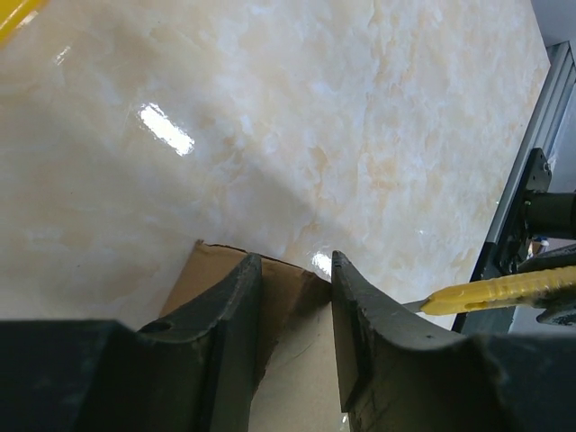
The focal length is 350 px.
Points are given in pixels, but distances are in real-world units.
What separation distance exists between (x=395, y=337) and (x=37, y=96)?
0.187 m

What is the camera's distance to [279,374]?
133 mm

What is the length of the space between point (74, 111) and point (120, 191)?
44 millimetres

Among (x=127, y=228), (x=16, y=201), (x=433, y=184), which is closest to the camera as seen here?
(x=16, y=201)

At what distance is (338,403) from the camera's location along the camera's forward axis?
0.162 metres

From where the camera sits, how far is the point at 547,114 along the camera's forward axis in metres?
0.544

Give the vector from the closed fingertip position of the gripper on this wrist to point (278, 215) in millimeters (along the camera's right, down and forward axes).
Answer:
(-11, -20, 101)

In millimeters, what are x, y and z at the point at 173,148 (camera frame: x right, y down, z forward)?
(-69, -40, 202)

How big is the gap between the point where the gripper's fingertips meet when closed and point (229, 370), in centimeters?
6.8

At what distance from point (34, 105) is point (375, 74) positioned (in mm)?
248

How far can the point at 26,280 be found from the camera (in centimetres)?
16.4

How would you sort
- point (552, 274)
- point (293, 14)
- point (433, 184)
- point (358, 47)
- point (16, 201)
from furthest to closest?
1. point (433, 184)
2. point (358, 47)
3. point (293, 14)
4. point (16, 201)
5. point (552, 274)

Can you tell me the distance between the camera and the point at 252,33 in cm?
22.8

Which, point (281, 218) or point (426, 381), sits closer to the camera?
point (426, 381)

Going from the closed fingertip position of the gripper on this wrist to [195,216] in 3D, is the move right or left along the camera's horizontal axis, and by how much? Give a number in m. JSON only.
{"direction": "left", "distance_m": 0.060}

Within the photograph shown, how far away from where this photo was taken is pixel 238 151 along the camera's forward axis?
228mm

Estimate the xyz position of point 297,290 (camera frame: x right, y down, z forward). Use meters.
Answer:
(0.002, 0.028, 0.134)

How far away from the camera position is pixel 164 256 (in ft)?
0.667

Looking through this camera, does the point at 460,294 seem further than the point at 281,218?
No

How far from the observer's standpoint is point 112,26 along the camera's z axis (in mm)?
179

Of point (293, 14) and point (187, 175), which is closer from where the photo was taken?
point (187, 175)

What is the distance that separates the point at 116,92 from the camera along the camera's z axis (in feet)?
0.599

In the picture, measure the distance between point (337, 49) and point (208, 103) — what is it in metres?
0.122

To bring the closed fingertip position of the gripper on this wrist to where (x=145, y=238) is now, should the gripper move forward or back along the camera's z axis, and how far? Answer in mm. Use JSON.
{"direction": "forward", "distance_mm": 47}

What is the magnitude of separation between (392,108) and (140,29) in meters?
0.218

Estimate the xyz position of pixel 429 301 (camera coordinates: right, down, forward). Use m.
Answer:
(0.059, 0.036, 0.151)

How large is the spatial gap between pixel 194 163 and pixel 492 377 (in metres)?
0.201
